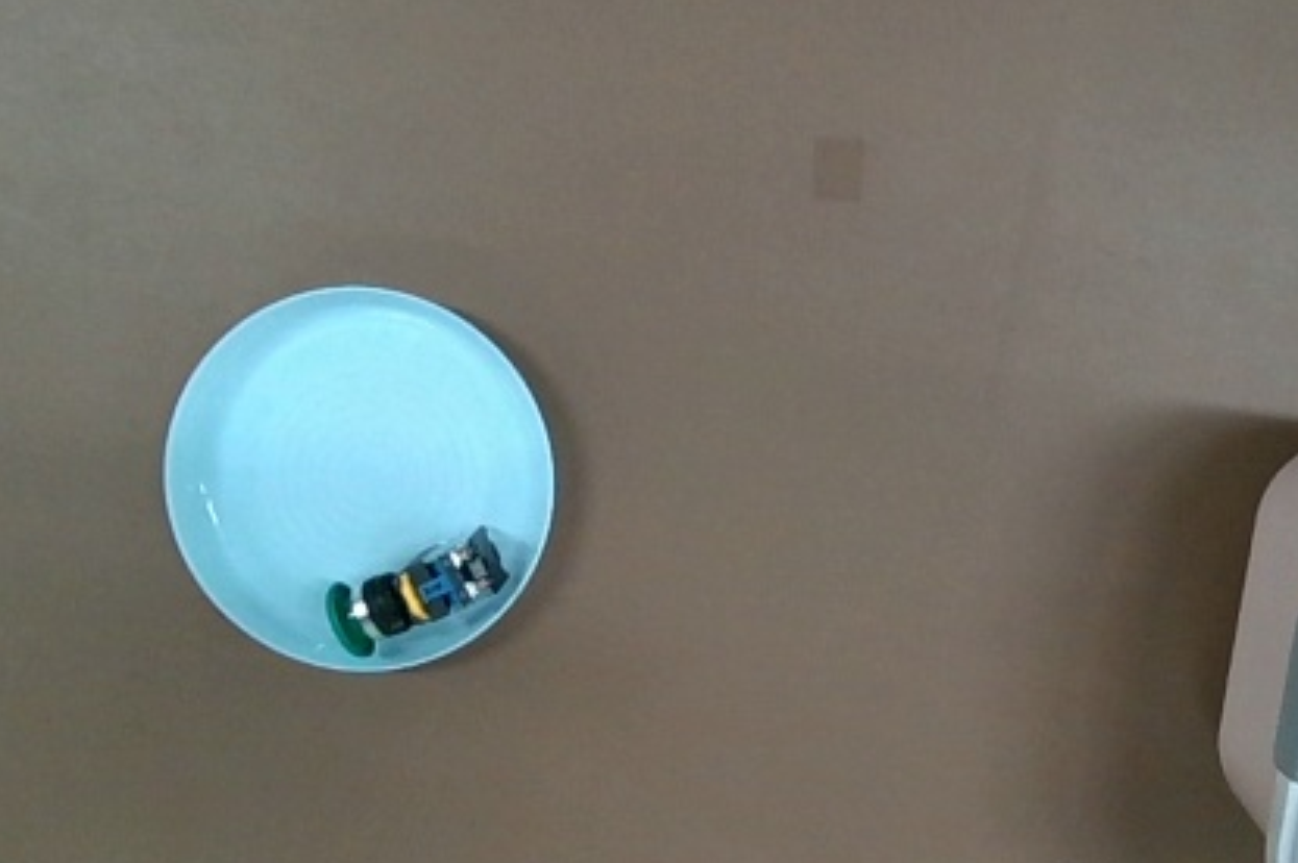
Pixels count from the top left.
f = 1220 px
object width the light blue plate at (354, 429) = 18.3 cm
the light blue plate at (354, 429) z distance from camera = 58.7 cm
